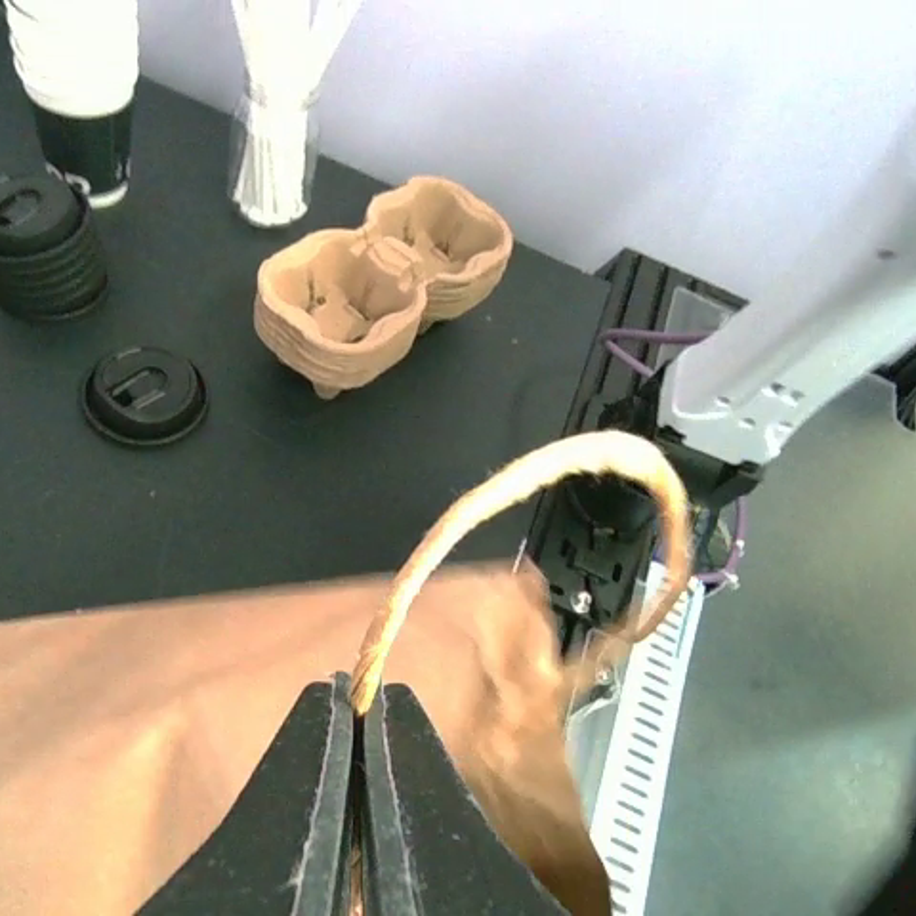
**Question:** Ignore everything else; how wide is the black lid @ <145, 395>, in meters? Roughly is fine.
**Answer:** 0.08

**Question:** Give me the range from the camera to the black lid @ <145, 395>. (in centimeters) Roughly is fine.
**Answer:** 52

